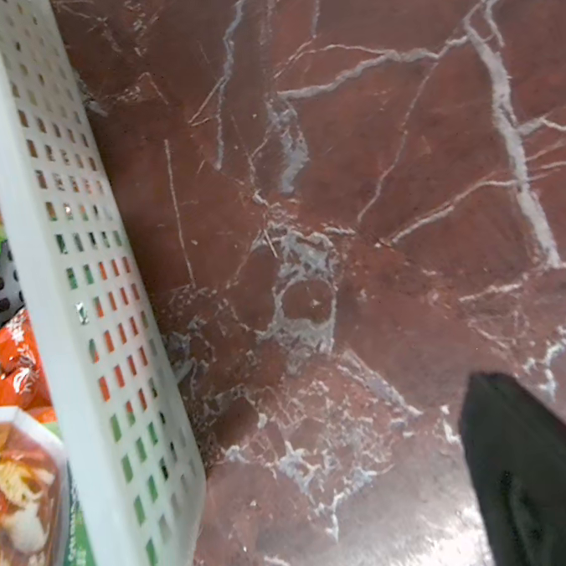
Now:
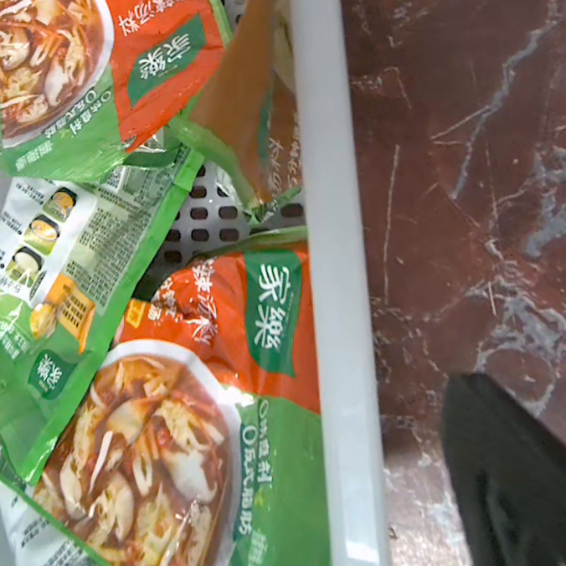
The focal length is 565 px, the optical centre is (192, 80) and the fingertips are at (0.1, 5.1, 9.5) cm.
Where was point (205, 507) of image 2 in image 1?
[41, 554]
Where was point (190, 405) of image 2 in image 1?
[20, 459]
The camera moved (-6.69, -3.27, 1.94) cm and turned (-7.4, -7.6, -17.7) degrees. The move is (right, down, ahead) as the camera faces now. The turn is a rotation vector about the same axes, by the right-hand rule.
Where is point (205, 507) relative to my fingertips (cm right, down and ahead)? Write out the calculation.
In image 1: (41, 554)
Lens distortion: small
With the camera's turn undone = (41, 554) rotated by (7.4, 7.6, 17.7) degrees = (18, 380)
Shift in x = 18 − 205 = -187 px
Pixels from centre = 18 − 192 = -174 px
Depth = (focal length × move right − pixels from centre × move ahead) / shift = (565 × (-6.69) − (-174) × 1.94) / (-187) = (-3779.85 − (-337.56)) / (-187) = -3442.29 / (-187) = 18.4 cm
Right of the camera ≈ 0.4 cm
Down from the camera ≈ 13.0 cm
Offset = (right, down, depth) − fingertips = (0.4, 13.0, 18.4) − (0.1, 5.1, 9.5) = (0.3, 7.9, 8.9) cm
Between the fingers? no
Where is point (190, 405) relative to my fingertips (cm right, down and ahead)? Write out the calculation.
In image 1: (20, 459)
Lens distortion: small
With the camera's turn undone = (20, 459) rotated by (7.4, 7.6, 17.7) degrees = (22, 299)
Shift in x = 22 − 190 = -168 px
Pixels from centre = 22 − 192 = -170 px
Depth = (focal length × move right − pixels from centre × move ahead) / shift = (565 × (-6.69) − (-170) × 1.94) / (-168) = (-3779.85 − (-329.8)) / (-168) = -3450.05 / (-168) = 20.5 cm
Right of the camera ≈ -0.1 cm
Down from the camera ≈ 11.0 cm
Offset = (right, down, depth) − fingertips = (-0.1, 11.0, 20.5) − (0.1, 5.1, 9.5) = (-0.2, 5.9, 11.0) cm
Between the fingers? no
